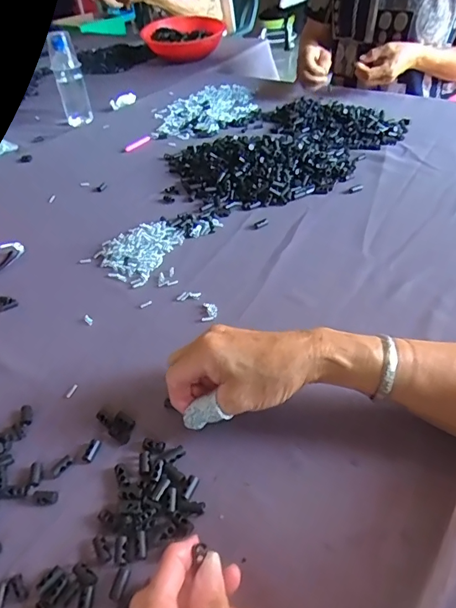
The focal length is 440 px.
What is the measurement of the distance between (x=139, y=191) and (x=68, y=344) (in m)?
0.336

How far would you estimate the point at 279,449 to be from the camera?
363mm

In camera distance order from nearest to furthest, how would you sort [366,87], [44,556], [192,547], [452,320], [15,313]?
[192,547] < [44,556] < [452,320] < [15,313] < [366,87]

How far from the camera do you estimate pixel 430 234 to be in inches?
21.59

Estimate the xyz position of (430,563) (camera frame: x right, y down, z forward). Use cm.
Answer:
(14.1, 18.1, 30.9)

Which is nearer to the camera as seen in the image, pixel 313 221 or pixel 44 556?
pixel 44 556

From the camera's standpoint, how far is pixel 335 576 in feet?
0.989

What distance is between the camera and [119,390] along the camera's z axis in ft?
1.392

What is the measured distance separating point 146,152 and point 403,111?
48.8cm

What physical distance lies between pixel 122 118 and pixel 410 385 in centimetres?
88.6

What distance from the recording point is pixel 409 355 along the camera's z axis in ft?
1.089

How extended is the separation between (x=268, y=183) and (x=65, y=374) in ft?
1.281

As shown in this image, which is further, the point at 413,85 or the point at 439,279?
the point at 413,85

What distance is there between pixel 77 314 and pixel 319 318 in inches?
10.98

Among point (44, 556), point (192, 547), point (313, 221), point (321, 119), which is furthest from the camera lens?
point (321, 119)

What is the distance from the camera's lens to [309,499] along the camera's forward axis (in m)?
0.334

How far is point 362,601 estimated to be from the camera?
29.4cm

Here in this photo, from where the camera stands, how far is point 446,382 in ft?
1.051

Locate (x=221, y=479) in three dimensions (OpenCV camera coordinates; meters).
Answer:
(-0.005, 0.139, 0.351)

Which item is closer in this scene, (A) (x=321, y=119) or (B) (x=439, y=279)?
(B) (x=439, y=279)

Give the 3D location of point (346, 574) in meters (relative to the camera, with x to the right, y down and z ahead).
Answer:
(0.081, 0.184, 0.302)

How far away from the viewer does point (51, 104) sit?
1062 millimetres

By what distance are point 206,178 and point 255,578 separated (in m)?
0.547
